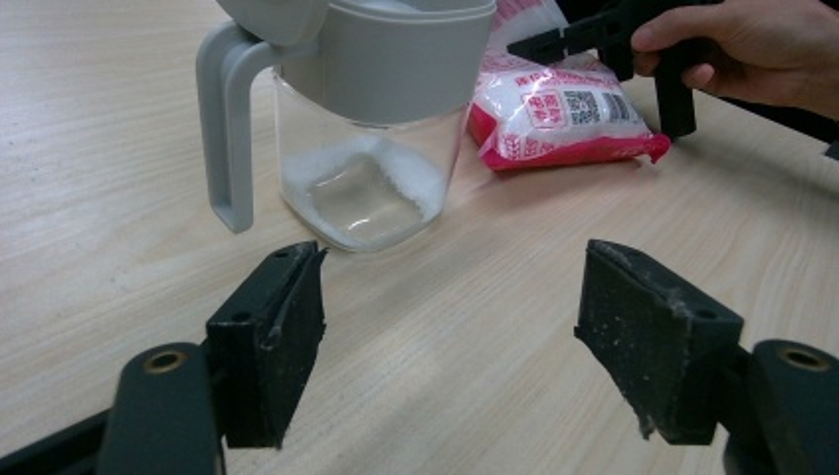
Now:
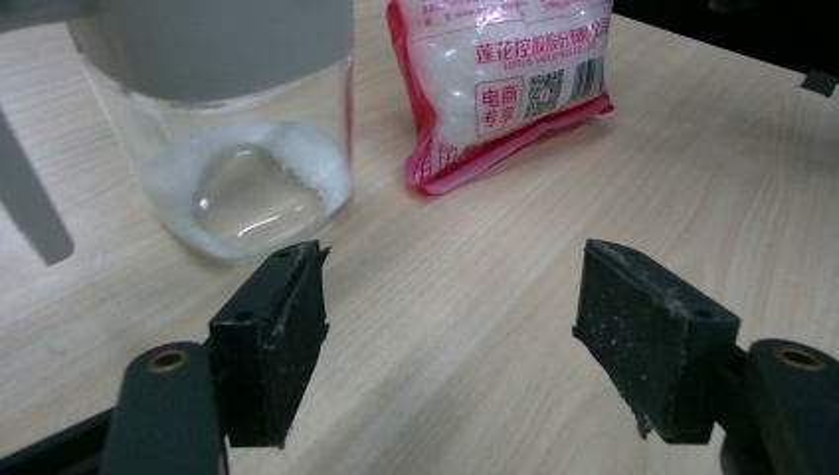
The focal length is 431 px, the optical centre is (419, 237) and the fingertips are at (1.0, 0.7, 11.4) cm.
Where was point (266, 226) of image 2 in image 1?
[371, 224]
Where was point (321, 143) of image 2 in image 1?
[424, 164]
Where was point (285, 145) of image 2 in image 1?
[392, 161]
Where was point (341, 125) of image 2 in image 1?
[450, 153]
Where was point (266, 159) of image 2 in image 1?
[374, 170]
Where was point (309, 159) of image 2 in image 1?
[410, 175]
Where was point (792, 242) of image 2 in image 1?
[811, 285]
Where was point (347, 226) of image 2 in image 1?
[439, 232]
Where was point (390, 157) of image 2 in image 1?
[474, 177]
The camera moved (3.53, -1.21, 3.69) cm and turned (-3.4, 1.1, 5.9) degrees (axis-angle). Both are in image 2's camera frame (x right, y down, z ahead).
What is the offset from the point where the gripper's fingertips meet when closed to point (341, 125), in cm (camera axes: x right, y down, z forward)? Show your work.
Match in image 1: (450, 153)
Lens distortion: small
With the camera's turn undone = (450, 153) rotated by (3.4, -1.1, -5.9) degrees = (432, 124)
Shift in x = 432 − 341 = 91 px
Pixels from centre = 432 − 419 = 13 px
Depth = (focal length × move right − pixels from centre × move ahead) ÷ shift = (431 × 3.53 − 13 × 3.69) ÷ 91 = (1521.43 − 47.97) ÷ 91 = 1473.46 ÷ 91 = 16.2 cm
Right of the camera = (x − centre x) × depth ÷ focal length = (341 − 419) × 16.2 ÷ 431 = -2.9 cm
Down from the camera = (y − centre y) × depth ÷ focal length = (125 − 237) × 16.2 ÷ 431 = -4.2 cm
Offset = (right, down, depth) − fingertips = (-2.9, -4.2, 16.2) − (1.0, 0.7, 11.4) = (-3.9, -4.9, 4.8) cm
Between the fingers? no
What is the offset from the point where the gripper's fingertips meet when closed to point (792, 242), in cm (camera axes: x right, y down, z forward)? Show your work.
Match in image 1: (811, 285)
Lens distortion: small
With the camera's turn undone = (811, 285) rotated by (3.4, -1.1, -5.9) degrees = (797, 219)
Shift in y = 219 − 242 = -23 px
Pixels from centre = 219 − 237 = -18 px
Depth = (focal length × move down − pixels from centre × move ahead) ÷ shift = (431 × (-1.21) − (-18) × 3.69) ÷ (-23) = (-521.51 − (-66.42)) ÷ (-23) = -455.09 ÷ (-23) = 19.8 cm
Right of the camera ≈ 17.3 cm
Down from the camera ≈ 0.2 cm
Offset = (right, down, depth) − fingertips = (17.3, 0.2, 19.8) − (1.0, 0.7, 11.4) = (16.3, -0.5, 8.4) cm
Between the fingers? no
